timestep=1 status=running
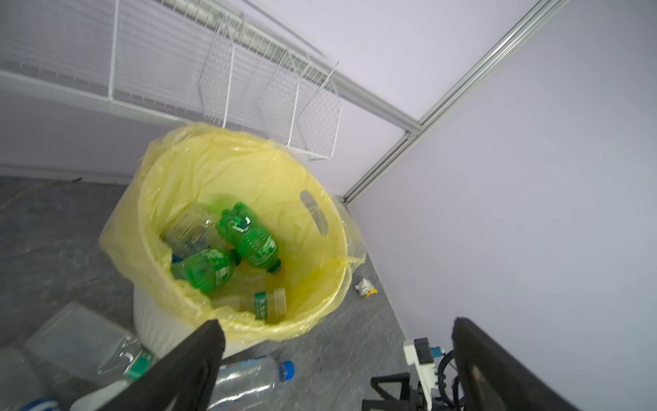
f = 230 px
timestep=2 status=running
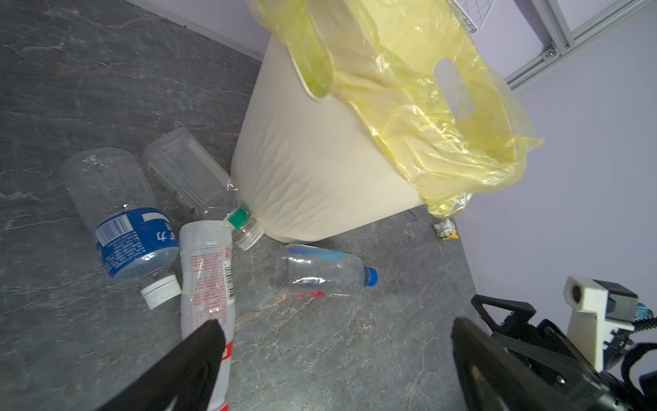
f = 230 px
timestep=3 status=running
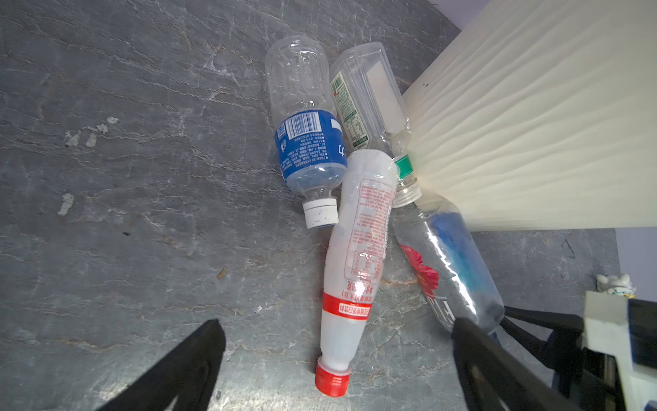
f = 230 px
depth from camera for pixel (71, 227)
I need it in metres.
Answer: 0.168 meters
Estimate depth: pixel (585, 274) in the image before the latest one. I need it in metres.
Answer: 0.527 meters
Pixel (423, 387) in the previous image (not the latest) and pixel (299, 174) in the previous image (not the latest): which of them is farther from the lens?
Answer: pixel (423, 387) in the previous image (not the latest)
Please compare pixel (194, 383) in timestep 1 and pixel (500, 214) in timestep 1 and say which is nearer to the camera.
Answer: pixel (194, 383) in timestep 1
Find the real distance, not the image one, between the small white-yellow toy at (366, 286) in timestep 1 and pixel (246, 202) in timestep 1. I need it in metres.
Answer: 0.455 meters
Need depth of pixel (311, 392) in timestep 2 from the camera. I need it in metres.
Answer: 0.329 meters
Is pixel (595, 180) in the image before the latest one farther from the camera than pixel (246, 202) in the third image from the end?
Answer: yep
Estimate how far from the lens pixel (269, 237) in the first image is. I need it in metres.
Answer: 0.414 meters
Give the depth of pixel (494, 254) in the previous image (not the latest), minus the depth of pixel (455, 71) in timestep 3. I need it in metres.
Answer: 0.449 meters
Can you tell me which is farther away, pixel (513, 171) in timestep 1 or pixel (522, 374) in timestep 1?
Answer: pixel (513, 171) in timestep 1
